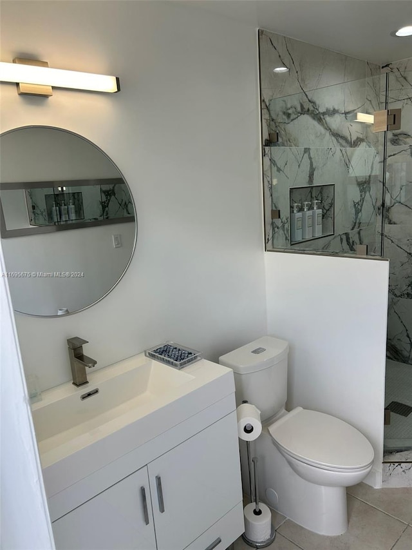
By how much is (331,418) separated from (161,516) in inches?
42.1

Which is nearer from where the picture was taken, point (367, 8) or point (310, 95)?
point (367, 8)

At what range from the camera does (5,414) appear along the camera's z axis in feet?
2.36

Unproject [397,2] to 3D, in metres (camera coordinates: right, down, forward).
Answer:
(0.92, -1.31, 1.97)

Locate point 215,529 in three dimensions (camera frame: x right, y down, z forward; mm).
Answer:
(42, 1067, 1718)

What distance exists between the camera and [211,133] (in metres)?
2.11

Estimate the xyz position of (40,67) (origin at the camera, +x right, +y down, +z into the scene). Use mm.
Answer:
(-571, -714, 1407)

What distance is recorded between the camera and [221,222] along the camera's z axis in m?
2.23

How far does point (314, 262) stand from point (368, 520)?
4.40ft

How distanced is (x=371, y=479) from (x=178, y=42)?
248 cm

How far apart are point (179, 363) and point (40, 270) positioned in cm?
67

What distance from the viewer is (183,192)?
2.02m

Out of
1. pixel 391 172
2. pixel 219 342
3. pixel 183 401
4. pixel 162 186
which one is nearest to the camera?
pixel 183 401

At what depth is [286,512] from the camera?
211 centimetres

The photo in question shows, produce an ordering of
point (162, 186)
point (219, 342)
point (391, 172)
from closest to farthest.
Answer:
point (162, 186) < point (219, 342) < point (391, 172)

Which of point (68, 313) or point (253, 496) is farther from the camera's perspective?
point (253, 496)

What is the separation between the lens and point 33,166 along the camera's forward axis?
150 centimetres

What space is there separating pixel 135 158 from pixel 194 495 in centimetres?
142

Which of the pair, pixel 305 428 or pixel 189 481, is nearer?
pixel 189 481

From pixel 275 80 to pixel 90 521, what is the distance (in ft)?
7.50

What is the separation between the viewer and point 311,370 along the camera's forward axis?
2461mm

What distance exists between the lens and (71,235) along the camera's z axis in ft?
5.33

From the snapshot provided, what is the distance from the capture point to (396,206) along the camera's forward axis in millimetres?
2783
